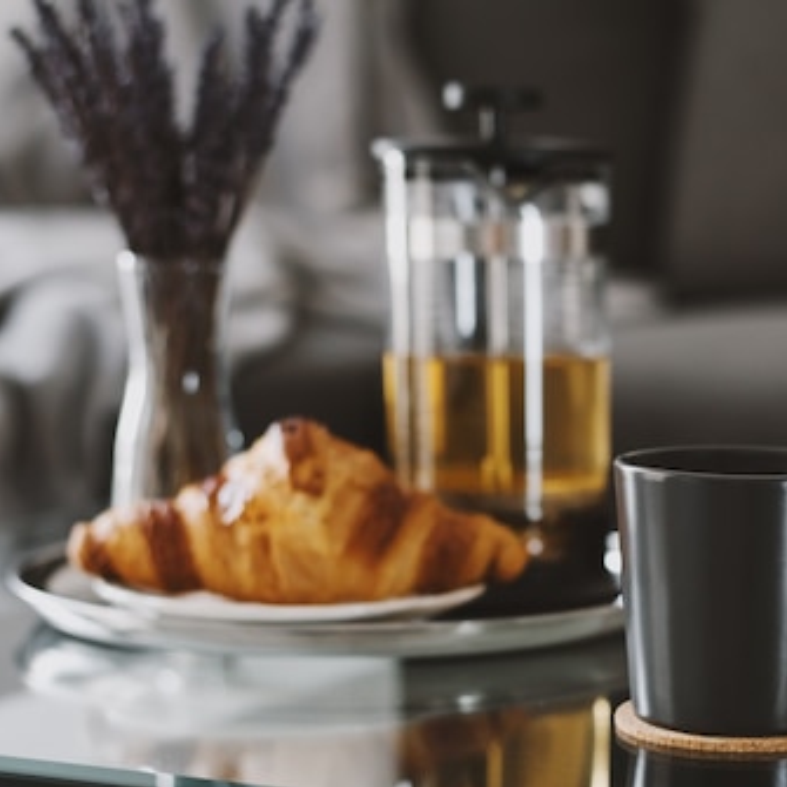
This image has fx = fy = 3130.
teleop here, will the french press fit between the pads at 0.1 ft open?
No.

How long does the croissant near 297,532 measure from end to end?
0.6 ft.

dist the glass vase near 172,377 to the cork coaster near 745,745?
1.4 ft.

